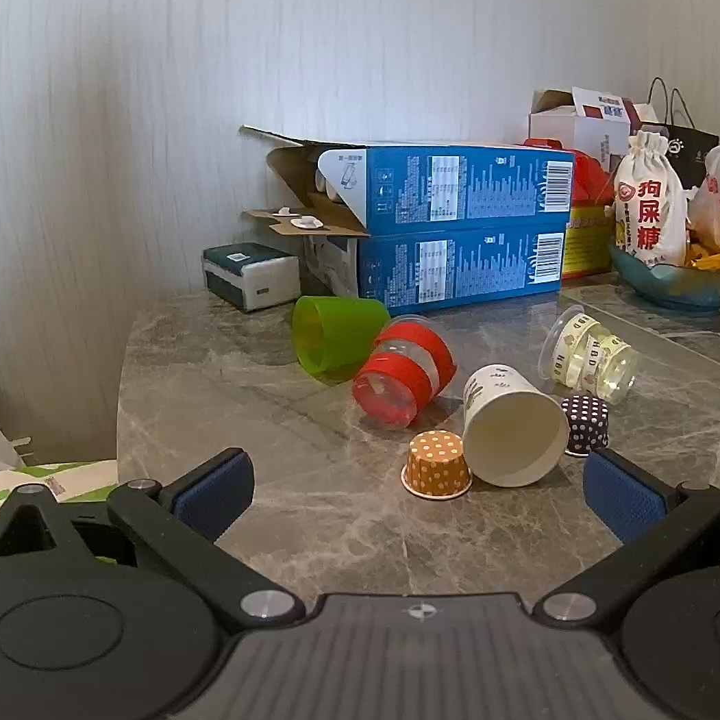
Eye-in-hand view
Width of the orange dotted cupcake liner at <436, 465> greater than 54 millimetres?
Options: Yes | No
No
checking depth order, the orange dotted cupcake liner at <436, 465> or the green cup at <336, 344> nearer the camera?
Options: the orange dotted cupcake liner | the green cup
the orange dotted cupcake liner
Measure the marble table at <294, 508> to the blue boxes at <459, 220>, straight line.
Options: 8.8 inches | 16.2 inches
16.2 inches
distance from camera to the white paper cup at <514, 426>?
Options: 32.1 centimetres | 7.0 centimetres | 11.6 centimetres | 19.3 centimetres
32.1 centimetres
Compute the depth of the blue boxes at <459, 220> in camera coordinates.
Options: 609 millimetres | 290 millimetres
609 millimetres
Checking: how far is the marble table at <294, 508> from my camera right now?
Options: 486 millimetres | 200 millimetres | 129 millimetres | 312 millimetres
312 millimetres
